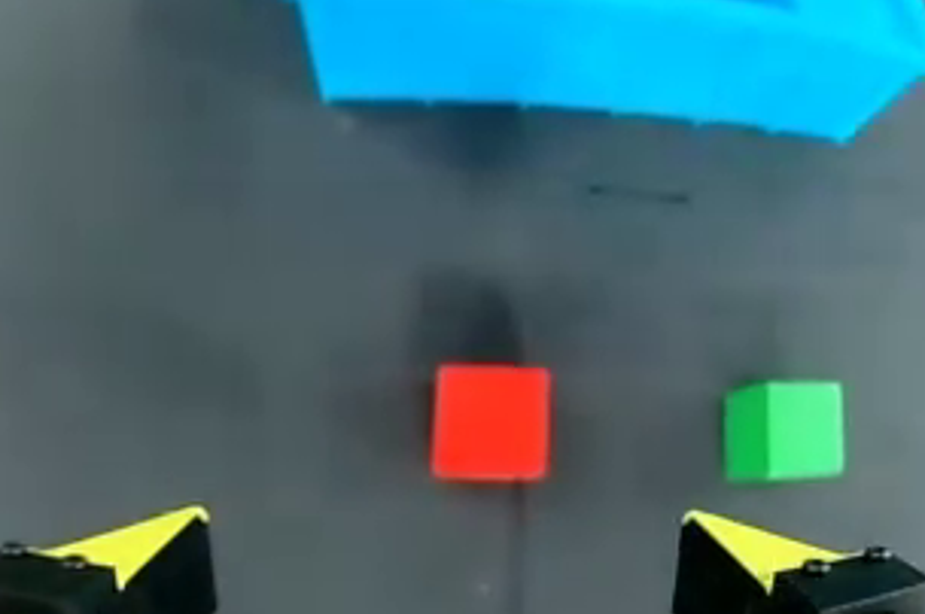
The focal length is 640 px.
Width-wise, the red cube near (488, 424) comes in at 3.3 centimetres.
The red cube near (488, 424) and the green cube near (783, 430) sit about 9.1 centimetres from each other.
